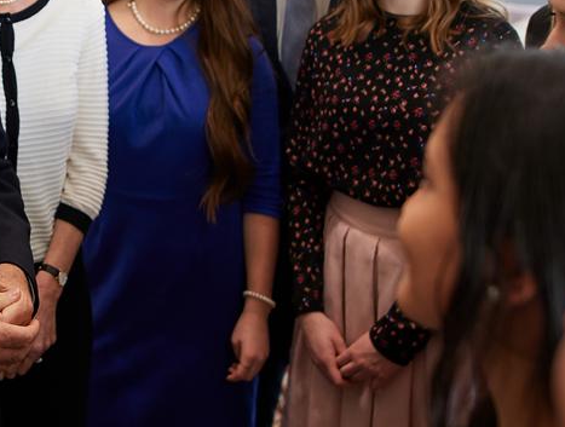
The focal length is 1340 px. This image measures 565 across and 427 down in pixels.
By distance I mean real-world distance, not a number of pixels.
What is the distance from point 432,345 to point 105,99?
92 cm

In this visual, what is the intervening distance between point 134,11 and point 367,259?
887 mm

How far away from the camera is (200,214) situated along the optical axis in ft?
10.8

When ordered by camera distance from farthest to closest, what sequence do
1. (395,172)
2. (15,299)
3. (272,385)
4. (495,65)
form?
(272,385)
(395,172)
(15,299)
(495,65)

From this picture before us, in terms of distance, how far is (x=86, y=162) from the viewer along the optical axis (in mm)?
2997

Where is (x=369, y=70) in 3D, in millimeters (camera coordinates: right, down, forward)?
(194, -320, 3042)

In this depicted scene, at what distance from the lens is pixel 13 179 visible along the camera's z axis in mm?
2595

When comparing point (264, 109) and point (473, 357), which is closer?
point (473, 357)

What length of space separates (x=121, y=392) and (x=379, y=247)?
2.54 feet

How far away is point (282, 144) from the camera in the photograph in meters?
3.38

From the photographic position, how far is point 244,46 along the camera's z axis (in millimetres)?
3317

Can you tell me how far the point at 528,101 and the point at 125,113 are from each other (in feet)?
7.03

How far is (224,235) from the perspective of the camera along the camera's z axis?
332cm

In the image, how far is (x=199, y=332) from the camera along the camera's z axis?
11.0 ft

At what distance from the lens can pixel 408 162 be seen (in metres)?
2.99

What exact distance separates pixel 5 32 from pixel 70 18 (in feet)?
0.56

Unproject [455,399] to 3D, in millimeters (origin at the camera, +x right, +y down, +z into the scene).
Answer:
(329, 356, 2616)

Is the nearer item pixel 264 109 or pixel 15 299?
pixel 15 299

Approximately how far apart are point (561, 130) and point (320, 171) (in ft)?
6.67

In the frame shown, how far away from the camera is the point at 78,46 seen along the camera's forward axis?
117 inches

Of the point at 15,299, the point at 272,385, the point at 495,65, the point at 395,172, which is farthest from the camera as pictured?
the point at 272,385

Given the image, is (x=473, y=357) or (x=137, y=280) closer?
(x=473, y=357)

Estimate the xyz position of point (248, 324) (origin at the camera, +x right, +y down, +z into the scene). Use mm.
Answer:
(-84, 275, 3332)
